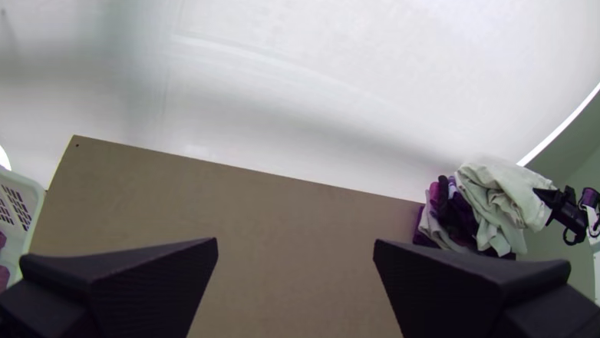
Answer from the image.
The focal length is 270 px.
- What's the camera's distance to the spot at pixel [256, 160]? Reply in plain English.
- Estimated at 651 mm.
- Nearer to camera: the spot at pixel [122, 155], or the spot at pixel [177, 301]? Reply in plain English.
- The spot at pixel [177, 301] is closer.
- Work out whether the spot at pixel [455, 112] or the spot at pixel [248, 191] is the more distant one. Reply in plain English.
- The spot at pixel [455, 112] is deeper.
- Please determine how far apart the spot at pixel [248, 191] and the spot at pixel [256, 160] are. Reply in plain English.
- Estimated: 137 mm.
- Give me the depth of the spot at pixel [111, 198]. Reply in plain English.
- 383 mm or so.
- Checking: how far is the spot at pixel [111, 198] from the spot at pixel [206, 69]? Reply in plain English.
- Around 291 mm.
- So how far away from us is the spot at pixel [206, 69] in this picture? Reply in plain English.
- I'd estimate 438 mm.
